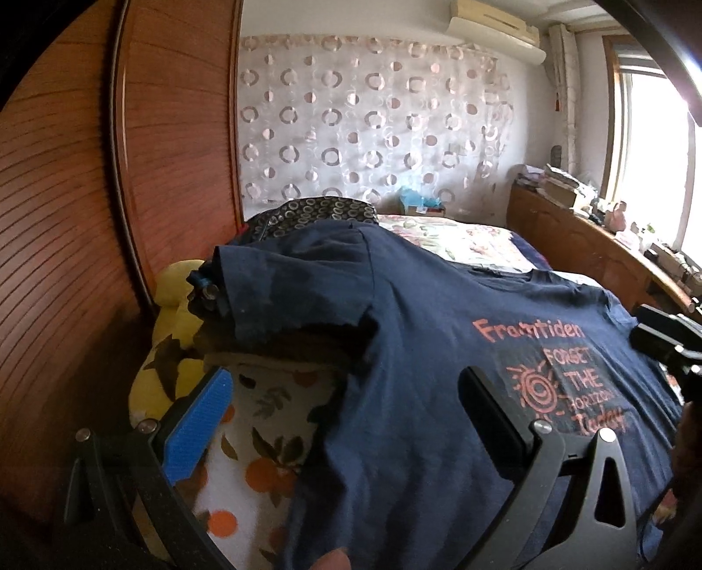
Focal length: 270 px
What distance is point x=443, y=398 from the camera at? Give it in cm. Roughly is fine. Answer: 21 cm
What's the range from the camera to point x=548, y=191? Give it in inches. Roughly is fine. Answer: 58 in
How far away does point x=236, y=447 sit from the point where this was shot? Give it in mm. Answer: 167 mm
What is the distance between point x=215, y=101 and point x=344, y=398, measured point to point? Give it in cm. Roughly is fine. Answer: 113 cm
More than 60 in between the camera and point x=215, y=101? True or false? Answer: false
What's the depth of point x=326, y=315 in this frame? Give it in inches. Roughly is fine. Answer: 7 in
